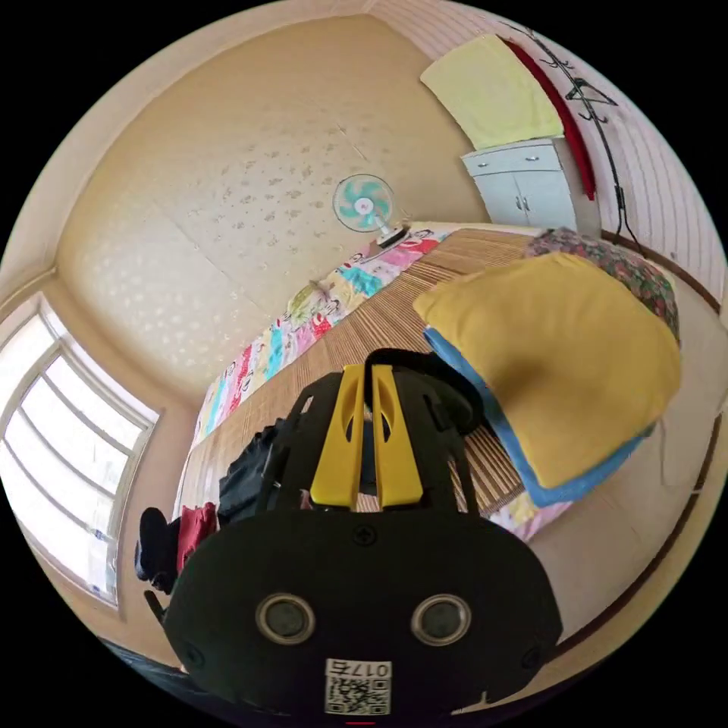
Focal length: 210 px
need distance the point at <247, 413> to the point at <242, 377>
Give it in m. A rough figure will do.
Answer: Estimated: 0.49 meters.
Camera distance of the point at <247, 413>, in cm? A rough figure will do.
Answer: About 93 centimeters from the camera.
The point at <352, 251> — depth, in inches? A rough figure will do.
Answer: Somewhere near 58 inches.
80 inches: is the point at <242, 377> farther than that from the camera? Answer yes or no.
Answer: No
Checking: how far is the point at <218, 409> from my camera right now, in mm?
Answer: Maybe 1245 millimeters.
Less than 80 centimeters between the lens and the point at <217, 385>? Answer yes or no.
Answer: No
